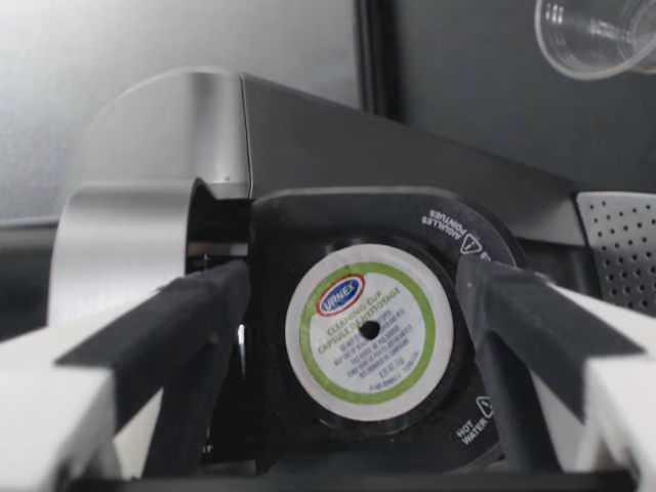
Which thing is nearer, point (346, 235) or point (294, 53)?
point (346, 235)

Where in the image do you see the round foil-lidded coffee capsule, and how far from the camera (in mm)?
(369, 331), 188 mm

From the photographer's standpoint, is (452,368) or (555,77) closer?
(452,368)

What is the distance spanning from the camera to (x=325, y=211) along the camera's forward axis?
203mm

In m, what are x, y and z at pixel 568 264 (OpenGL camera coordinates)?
(0.134, -0.013, -0.399)

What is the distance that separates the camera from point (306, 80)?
2.074 ft

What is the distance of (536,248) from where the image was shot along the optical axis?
1.230 ft

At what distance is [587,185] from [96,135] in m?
0.30

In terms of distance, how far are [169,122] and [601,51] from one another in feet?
0.88

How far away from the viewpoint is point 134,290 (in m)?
0.16

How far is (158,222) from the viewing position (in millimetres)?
170

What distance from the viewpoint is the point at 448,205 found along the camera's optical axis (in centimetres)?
19.3

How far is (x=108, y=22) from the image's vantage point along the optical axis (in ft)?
1.74

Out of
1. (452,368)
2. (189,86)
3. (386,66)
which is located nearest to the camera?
(452,368)

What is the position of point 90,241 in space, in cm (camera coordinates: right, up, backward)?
(-6.5, 0.0, -16.5)

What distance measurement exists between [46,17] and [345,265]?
17.15 inches

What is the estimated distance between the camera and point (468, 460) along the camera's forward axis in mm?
182

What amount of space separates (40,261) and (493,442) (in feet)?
0.42
